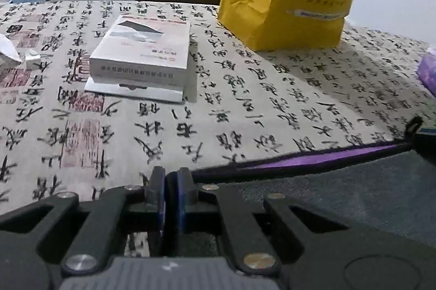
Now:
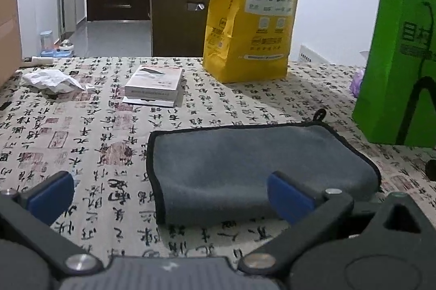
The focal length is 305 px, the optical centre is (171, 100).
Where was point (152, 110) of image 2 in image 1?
[141, 109]
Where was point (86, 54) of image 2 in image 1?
out of view
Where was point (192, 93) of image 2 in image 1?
[212, 71]
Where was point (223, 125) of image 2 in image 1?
[282, 149]
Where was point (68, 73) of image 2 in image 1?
[6, 30]
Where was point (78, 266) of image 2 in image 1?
on the gripper
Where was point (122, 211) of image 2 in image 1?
out of view
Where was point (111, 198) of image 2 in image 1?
out of view
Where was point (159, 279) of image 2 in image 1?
on the gripper
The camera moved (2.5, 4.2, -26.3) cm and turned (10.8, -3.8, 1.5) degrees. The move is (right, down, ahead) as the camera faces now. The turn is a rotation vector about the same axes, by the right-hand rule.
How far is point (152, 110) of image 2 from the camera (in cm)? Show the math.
Same point in image 1: (141, 109)
Lens distortion: small
With the camera's turn undone = (141, 109) rotated by (-10.8, 3.8, -1.5) degrees = (162, 168)
Parallax in y = 168 − 110 = 58 px
Pixels from centre = 168 − 100 = 68 px
Depth = (focal length × move down − pixels from centre × move ahead) ÷ parallax = (305 × 4.2 − 68 × (-26.3)) ÷ 58 = (1281 − (-1788.4)) ÷ 58 = 3069.4 ÷ 58 = 52.9 cm
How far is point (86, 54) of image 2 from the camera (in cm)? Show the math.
Same point in image 1: out of view, so can't triangulate
Depth by eye ≈ 320.9 cm
